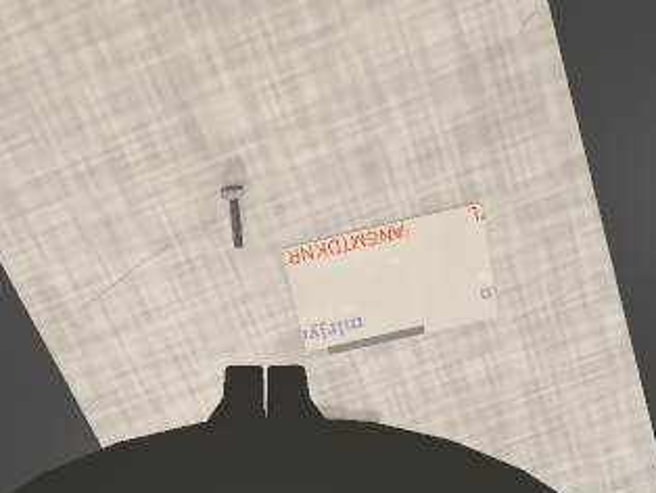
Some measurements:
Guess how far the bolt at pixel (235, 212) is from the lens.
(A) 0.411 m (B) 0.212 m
B
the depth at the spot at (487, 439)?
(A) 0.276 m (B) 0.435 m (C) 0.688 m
A
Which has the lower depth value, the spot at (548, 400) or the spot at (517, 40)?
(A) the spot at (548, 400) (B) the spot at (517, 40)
B
